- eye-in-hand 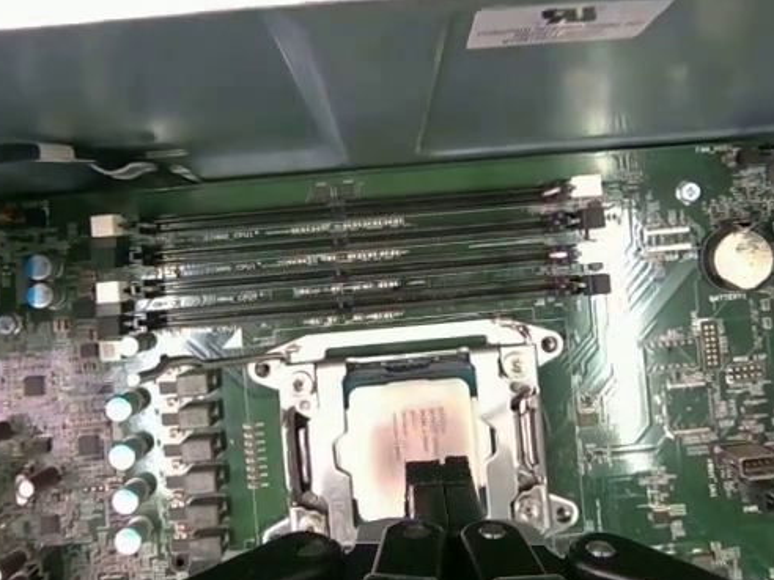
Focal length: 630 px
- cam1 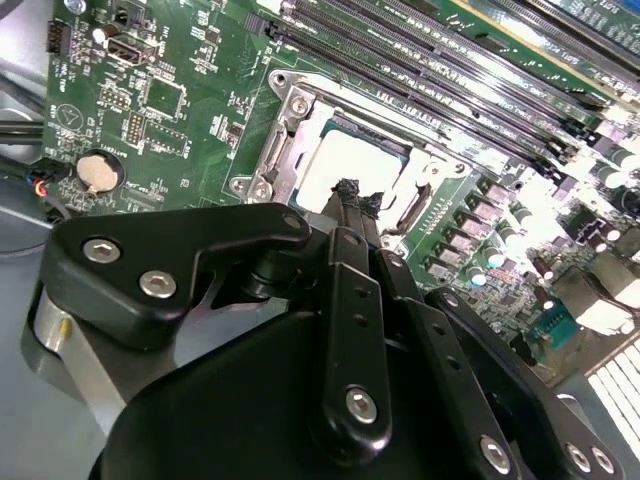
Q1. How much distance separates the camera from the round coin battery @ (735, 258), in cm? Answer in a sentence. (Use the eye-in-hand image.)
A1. The estimated depth of the round coin battery @ (735, 258) from the camera is 20.4 centimeters.

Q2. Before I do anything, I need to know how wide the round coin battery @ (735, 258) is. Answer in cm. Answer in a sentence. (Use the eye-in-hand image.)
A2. The breadth of the round coin battery @ (735, 258) is about 2.3 centimeters.

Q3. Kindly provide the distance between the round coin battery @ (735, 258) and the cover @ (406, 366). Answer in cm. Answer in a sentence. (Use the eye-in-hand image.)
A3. In the real scene, the round coin battery @ (735, 258) and the cover @ (406, 366) are separated by 11.3 centimeters, point to point.

